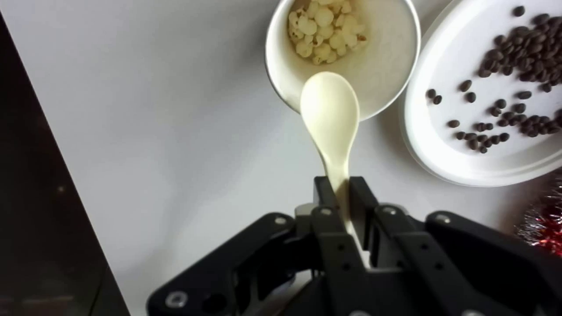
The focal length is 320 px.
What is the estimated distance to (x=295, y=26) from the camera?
246 millimetres

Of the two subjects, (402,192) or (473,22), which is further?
(402,192)

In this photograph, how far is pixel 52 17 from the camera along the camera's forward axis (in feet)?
0.92

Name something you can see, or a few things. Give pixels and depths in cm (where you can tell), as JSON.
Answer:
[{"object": "white plate", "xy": [474, 169], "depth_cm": 33.3}, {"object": "cup", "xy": [390, 61]}, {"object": "pale cream spoon", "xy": [329, 105], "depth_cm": 18.5}]

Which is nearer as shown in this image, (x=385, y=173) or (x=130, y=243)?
(x=385, y=173)

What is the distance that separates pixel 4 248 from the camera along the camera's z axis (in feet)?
2.59

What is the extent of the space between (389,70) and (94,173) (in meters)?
0.33

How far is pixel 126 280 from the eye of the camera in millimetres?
471

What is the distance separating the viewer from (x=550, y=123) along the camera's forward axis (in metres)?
0.32

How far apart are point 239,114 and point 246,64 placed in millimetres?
52

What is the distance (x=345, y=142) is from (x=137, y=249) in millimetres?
371

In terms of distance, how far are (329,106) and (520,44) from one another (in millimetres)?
216

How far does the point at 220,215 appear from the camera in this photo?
0.40 m

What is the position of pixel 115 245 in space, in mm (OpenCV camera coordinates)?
(-225, 113, 430)

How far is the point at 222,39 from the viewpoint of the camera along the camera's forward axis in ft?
0.95

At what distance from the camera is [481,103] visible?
31.1cm

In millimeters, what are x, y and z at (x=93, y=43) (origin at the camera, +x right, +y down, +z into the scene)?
(-171, -106, 291)
